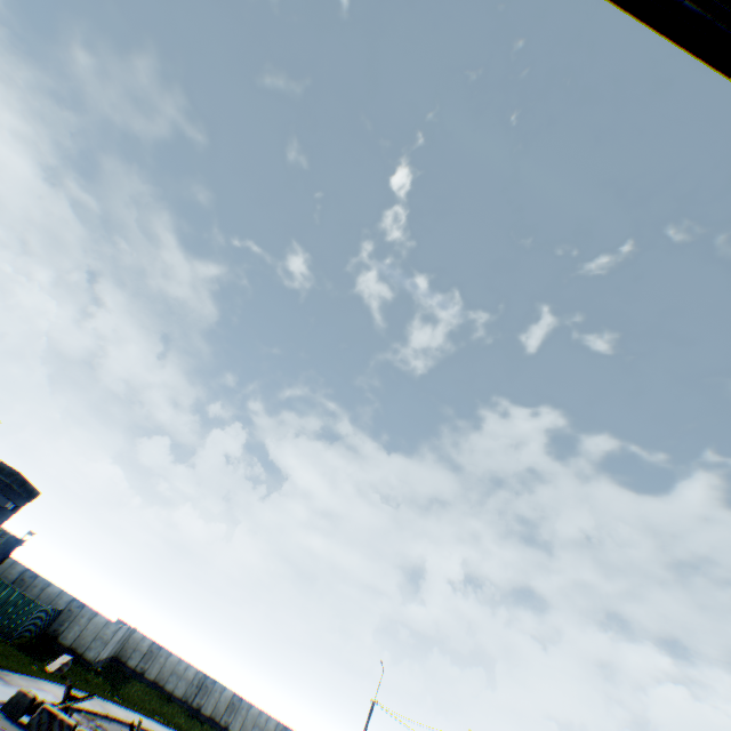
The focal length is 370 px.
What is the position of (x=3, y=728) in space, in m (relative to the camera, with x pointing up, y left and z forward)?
(-14.82, 14.77, 14.94)

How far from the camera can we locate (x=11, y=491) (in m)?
19.9

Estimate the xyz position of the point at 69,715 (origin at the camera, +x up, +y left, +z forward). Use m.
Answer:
(-16.21, 13.72, 16.92)

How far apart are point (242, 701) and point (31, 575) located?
1066 inches

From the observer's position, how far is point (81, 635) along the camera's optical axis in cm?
3152

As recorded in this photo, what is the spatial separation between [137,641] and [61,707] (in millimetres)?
29259

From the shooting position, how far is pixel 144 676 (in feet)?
132

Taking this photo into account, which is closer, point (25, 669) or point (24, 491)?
point (24, 491)

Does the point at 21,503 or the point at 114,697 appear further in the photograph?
the point at 114,697

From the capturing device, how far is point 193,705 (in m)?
40.3

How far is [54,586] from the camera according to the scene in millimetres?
32562

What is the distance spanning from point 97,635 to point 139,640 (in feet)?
41.4

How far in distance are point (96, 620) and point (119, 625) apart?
6.33ft

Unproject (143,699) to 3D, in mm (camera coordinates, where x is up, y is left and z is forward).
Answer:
(-29536, 19640, 32312)

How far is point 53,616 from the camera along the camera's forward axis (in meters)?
30.5

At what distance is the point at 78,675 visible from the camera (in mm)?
27844

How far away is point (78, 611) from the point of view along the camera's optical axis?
32.2m

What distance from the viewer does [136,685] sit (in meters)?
35.0

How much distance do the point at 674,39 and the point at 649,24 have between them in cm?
56

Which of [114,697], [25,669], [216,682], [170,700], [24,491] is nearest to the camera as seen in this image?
[24,491]

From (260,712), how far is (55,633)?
81.6ft

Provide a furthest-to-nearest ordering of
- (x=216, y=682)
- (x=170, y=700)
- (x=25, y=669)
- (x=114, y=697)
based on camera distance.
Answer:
(x=216, y=682)
(x=170, y=700)
(x=114, y=697)
(x=25, y=669)
